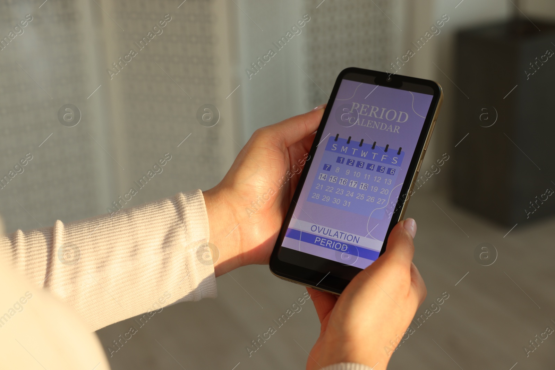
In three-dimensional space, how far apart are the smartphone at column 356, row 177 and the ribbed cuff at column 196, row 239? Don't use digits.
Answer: Eleven centimetres
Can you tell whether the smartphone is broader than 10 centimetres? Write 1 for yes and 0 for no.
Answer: 0
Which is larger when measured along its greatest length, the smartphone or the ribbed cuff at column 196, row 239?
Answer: The smartphone
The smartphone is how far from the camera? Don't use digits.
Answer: Forty-eight centimetres
